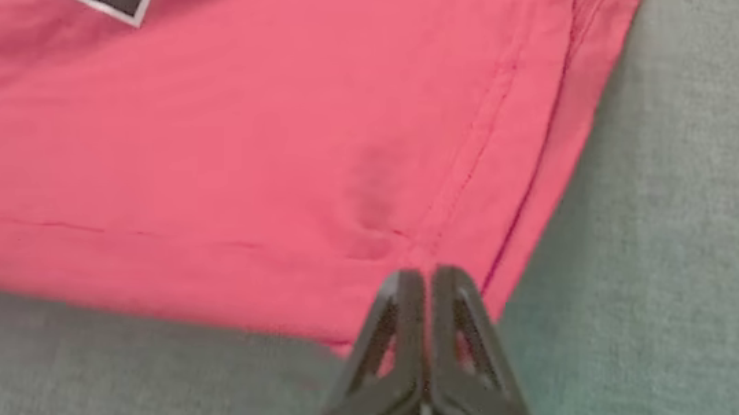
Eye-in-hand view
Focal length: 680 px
<question>Work out whether pixel (95, 297) or pixel (484, 52) is the more distant one. Reply in plain English.</question>
<answer>Between pixel (95, 297) and pixel (484, 52), the object deeper in the scene is pixel (484, 52).</answer>
<question>How much distance separates the camera from pixel (709, 353)? No need to be exact. Reply in plain English.</question>
<answer>Pixel (709, 353) lies at roughly 157 millimetres from the camera.</answer>
<question>So is pixel (76, 18) further from the camera than 320 millimetres, would you say?</question>
<answer>No.</answer>
<question>Quick one: depth of pixel (688, 370)? No need to be exact. Reply in plain English.</question>
<answer>The range from the camera to pixel (688, 370) is 155 millimetres.</answer>
<question>How far does the camera sit from pixel (666, 95)? No need to be exact. Reply in plain English.</question>
<answer>Pixel (666, 95) is at a depth of 207 millimetres.</answer>
<question>distance camera pixel (183, 110)
No need to be exact. Reply in plain English.</question>
<answer>Measured from the camera, pixel (183, 110) is 211 millimetres away.</answer>
<question>How far from pixel (76, 18) is pixel (709, 353)? No need to be exact. Reply in plain English.</question>
<answer>Between pixel (709, 353) and pixel (76, 18), the distance is 224 millimetres.</answer>
